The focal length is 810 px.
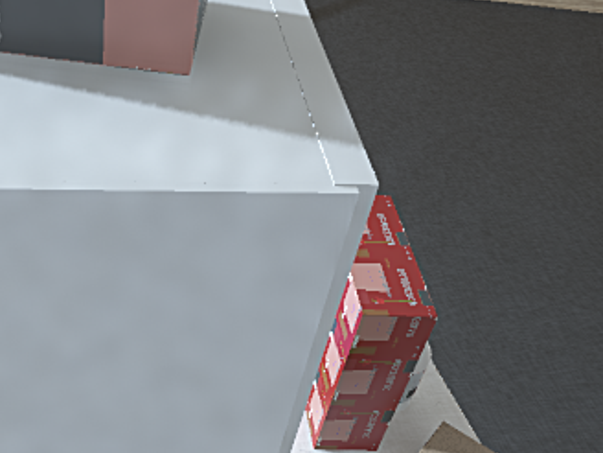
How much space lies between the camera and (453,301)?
1.957 metres

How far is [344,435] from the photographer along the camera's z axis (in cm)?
81.7

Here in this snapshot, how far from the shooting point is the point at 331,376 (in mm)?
778

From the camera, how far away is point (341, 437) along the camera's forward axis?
0.818 m

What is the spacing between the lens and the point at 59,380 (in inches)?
10.89

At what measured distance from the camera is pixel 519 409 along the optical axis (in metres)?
1.750

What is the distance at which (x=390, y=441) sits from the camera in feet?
2.809

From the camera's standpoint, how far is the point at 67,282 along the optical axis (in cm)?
24.6

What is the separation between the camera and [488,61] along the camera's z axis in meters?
2.849
